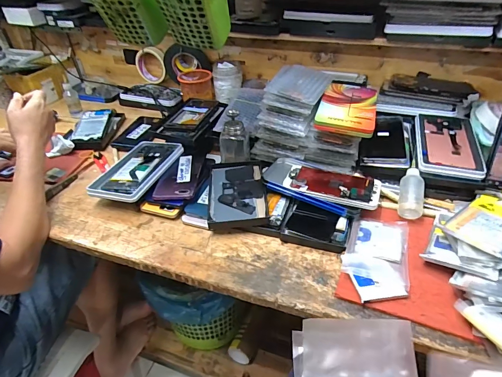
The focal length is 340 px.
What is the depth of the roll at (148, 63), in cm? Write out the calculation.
Opposite edges: (150, 46), (150, 83)
True size ≈ 9.7 cm
Size in pixels = 83 − 46 = 37 px
Depth = focal length × true size ÷ size in pixels = 340 × 9.7 ÷ 37 = 89.1 cm
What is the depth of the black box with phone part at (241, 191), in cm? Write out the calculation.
Opposite edges: (238, 162), (238, 228)
True size ≈ 11.7 cm
Size in pixels = 228 − 162 = 66 px
Depth = focal length × true size ÷ size in pixels = 340 × 11.7 ÷ 66 = 60.3 cm
